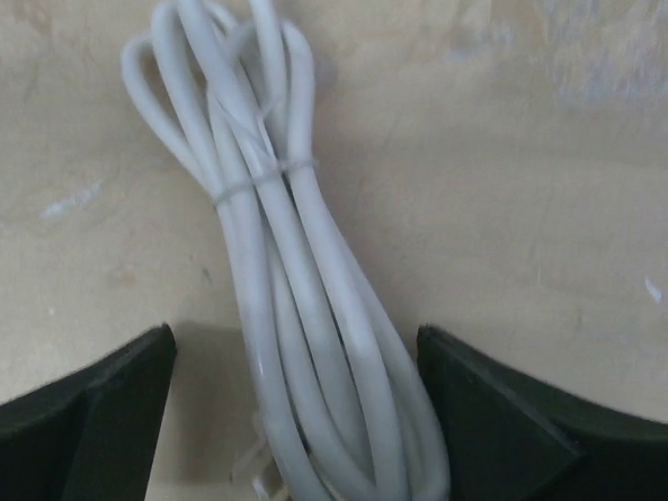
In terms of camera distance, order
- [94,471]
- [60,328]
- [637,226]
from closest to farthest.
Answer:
[94,471], [60,328], [637,226]

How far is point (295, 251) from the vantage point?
0.395 ft

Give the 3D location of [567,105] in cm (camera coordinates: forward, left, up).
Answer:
(17.6, -8.1, 5.1)

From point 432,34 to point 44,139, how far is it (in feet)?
0.459

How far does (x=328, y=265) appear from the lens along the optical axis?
11.7 cm

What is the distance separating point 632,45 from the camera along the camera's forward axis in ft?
0.596

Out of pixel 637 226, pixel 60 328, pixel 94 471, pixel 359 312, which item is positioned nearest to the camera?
pixel 94 471

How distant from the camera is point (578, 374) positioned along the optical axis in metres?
0.158

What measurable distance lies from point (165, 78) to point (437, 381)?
11.6 centimetres

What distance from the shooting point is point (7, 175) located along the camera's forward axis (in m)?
0.156

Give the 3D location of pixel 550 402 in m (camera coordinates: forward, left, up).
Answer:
(0.089, -0.038, -0.027)

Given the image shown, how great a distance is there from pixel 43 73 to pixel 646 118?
8.30 inches

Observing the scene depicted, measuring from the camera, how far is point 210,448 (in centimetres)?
14.5

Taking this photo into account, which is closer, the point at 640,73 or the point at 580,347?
the point at 580,347

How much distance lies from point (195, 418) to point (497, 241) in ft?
0.366

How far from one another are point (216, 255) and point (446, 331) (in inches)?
3.05

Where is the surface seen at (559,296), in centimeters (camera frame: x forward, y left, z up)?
(16.2, -7.2, -1.5)

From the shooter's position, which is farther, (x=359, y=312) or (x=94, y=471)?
(x=359, y=312)

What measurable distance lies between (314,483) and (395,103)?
12.3 centimetres

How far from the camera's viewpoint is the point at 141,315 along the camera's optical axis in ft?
0.496

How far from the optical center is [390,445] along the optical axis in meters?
0.107

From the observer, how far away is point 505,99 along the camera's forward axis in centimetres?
17.4

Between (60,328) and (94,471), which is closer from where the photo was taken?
(94,471)
